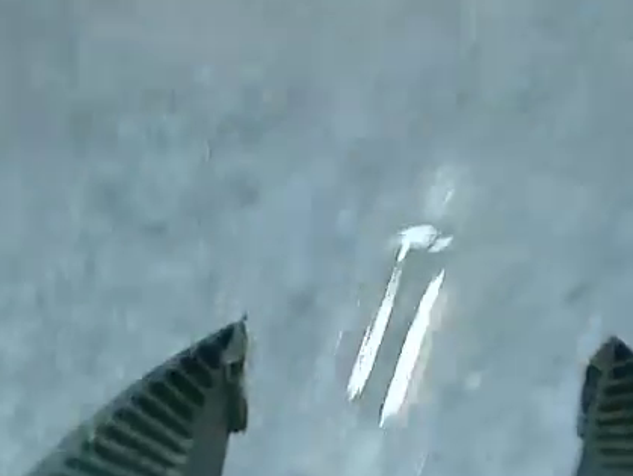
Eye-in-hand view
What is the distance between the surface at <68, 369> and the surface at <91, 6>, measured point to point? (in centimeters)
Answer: Somewhere around 15.6 cm.
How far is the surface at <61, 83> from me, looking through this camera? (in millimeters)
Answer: It's about 294 mm away.
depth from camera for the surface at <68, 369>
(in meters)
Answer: Maybe 0.282 m.
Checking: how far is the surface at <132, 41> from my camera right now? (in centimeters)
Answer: Roughly 28.6 cm from the viewpoint.
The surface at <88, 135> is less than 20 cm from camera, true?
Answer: No
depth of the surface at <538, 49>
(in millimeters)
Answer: 243 mm or so.
